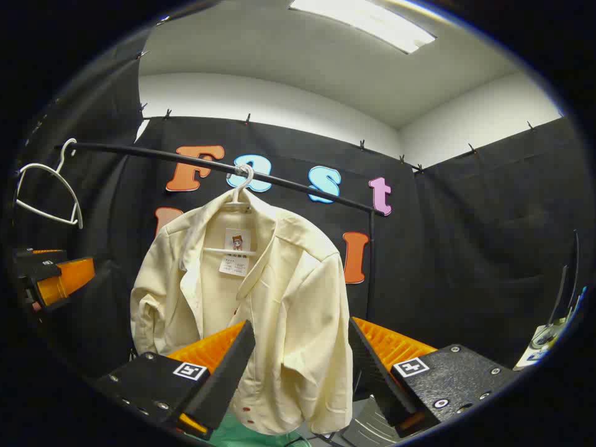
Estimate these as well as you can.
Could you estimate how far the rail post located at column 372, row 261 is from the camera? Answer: 53.5 centimeters
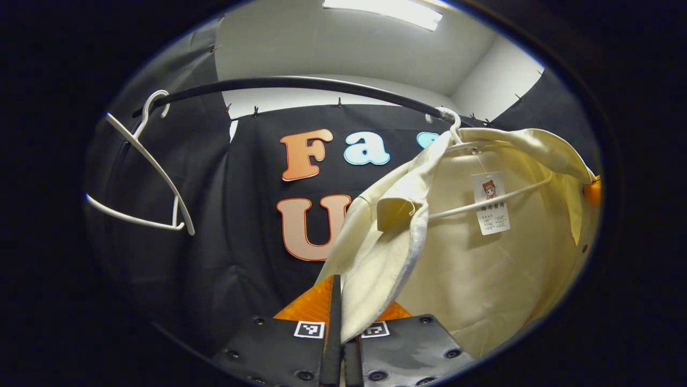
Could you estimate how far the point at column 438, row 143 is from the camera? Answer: 19.9 centimeters
